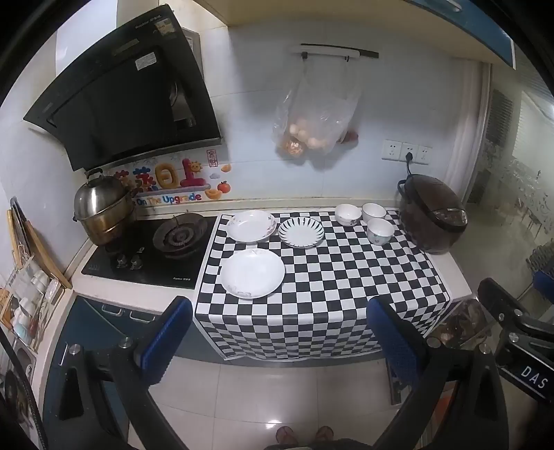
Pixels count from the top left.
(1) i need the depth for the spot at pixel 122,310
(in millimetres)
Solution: Estimated at 632 millimetres.
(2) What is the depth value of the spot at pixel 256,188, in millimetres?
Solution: About 953 millimetres from the camera.
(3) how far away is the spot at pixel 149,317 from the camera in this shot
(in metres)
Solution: It's 0.627 metres away.
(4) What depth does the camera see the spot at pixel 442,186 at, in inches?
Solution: It's roughly 27.1 inches from the lens.
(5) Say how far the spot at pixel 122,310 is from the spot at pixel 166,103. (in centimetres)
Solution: Close to 75.9 centimetres.
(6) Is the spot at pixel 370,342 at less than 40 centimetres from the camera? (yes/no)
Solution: No.
